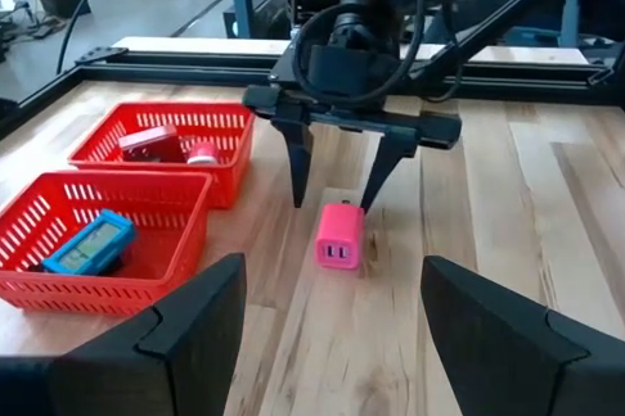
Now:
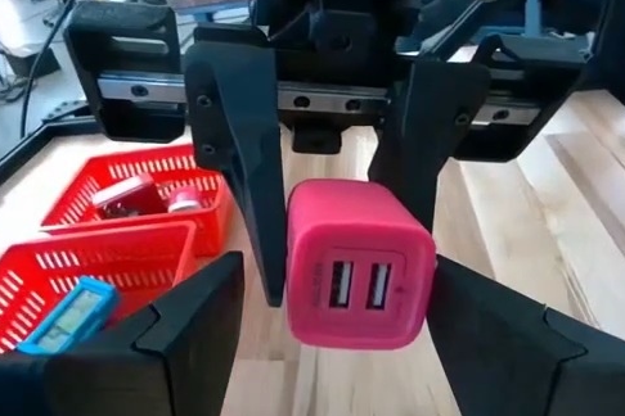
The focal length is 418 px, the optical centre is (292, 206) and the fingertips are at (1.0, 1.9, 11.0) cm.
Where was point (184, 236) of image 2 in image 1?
[200, 187]
